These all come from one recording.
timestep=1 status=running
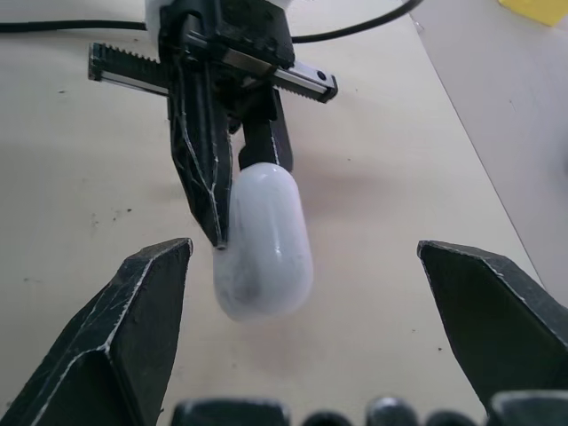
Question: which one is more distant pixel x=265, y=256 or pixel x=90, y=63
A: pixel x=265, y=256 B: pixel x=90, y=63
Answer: B

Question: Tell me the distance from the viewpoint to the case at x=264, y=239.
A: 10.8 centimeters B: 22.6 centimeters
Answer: A

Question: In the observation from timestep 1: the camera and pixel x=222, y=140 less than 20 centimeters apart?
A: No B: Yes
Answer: B

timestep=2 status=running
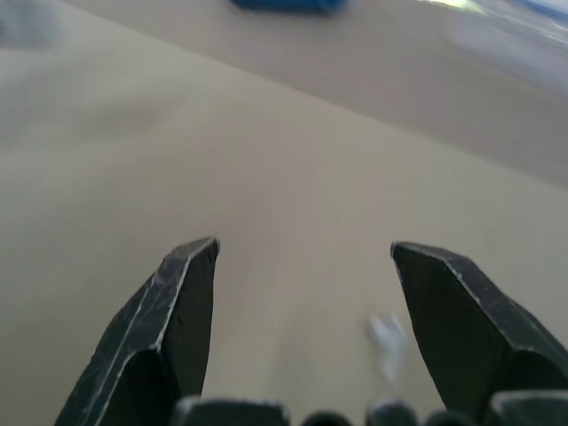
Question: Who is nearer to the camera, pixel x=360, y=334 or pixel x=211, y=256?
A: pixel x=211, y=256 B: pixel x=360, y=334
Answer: A

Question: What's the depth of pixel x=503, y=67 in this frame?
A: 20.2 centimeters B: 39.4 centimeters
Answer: B

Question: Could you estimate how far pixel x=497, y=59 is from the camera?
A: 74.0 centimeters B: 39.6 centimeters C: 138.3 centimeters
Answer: B

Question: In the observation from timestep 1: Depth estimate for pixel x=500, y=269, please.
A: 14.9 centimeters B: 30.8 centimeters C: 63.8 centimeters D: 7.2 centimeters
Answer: D

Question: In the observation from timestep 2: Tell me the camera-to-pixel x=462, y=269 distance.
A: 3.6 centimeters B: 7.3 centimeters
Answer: B

